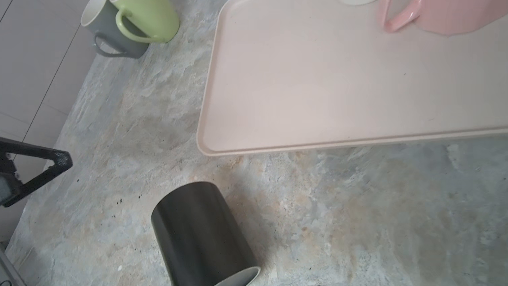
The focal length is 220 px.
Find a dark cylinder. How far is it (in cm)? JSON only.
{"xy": [210, 261], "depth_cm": 20.4}
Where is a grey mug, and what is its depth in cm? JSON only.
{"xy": [99, 14], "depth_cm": 41.8}
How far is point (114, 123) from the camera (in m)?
0.492
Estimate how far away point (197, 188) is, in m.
0.239
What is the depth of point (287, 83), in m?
0.302
